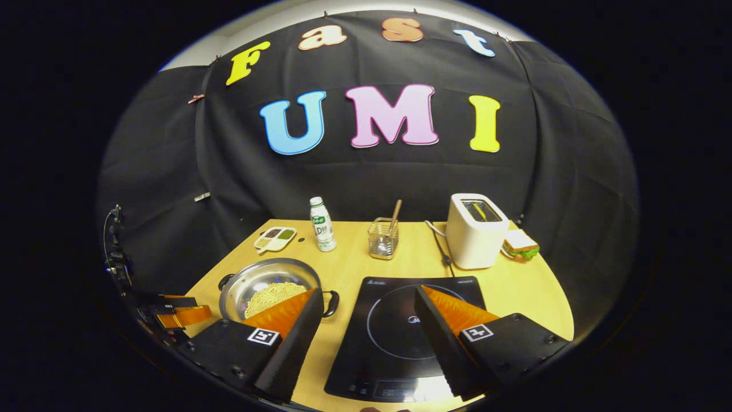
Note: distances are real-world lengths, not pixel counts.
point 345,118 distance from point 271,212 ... 687 millimeters
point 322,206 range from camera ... 576 millimeters
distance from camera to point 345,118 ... 703 millimeters
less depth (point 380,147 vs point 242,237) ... point 380,147
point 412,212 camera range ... 896 millimeters
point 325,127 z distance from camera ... 729 millimeters
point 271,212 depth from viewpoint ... 933 millimeters
